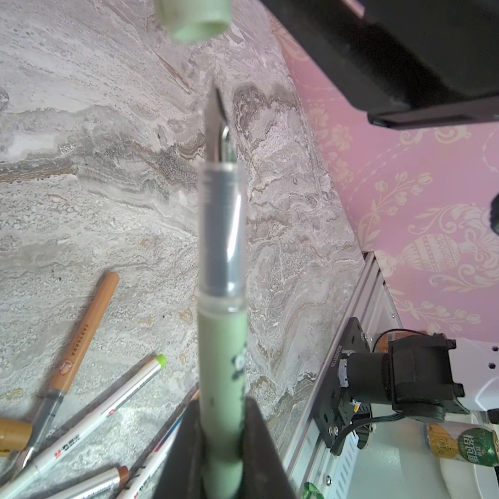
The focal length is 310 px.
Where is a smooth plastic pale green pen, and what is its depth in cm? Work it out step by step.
Position in the image: (223, 324)
Opposite edges: (198, 302), (246, 302)
Size in pixels = 246 - 198 = 48 px
Physical size: about 1.0 cm
Distance from the camera = focal length * physical size / size in pixels = 310 * 1.0 / 48 = 6.5 cm
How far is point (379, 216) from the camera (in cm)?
66.3
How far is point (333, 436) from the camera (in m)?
0.40
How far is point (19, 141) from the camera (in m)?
0.22
